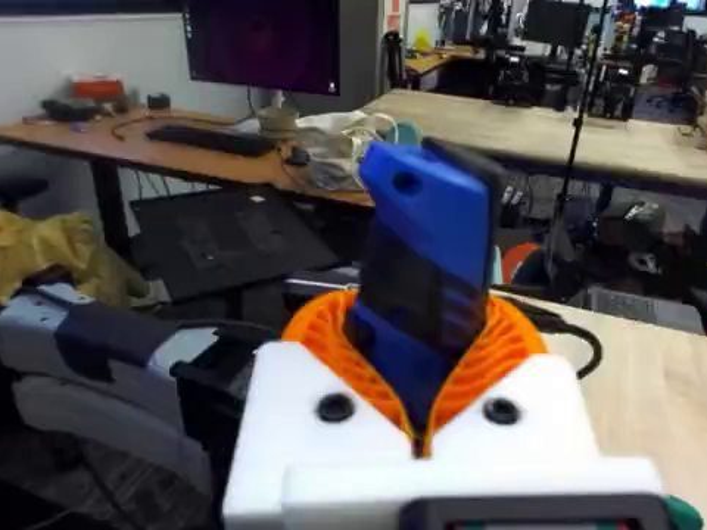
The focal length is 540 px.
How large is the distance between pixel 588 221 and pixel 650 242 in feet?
1.16

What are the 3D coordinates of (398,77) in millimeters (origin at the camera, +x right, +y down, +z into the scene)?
(253, -1052, 2989)

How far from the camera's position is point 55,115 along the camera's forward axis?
1.88 m

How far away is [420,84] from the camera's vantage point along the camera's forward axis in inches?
135.36

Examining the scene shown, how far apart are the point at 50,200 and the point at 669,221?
104.31 inches

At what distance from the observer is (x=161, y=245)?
0.90 metres

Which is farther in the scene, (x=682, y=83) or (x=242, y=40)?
(x=682, y=83)

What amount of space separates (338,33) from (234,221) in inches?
35.87

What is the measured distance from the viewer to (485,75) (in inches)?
129.06

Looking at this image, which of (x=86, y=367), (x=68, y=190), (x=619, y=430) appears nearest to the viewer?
(x=86, y=367)

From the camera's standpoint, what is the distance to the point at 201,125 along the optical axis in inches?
75.13

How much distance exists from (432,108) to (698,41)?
3891 mm

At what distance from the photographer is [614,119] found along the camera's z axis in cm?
232.8

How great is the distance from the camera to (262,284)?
816 millimetres

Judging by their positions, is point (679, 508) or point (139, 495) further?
point (139, 495)

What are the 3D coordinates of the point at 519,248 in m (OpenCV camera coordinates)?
(0.318, -0.033, 1.010)

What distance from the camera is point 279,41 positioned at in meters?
1.70

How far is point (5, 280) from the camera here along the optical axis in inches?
54.76

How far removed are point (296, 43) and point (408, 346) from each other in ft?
5.54

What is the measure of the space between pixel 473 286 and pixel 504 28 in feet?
11.57

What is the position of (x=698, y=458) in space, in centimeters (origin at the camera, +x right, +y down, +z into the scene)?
(38.4, 21.7, 56.9)

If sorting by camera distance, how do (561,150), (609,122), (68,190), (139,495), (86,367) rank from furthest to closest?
(609,122), (68,190), (561,150), (139,495), (86,367)

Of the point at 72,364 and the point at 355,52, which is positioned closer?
the point at 72,364
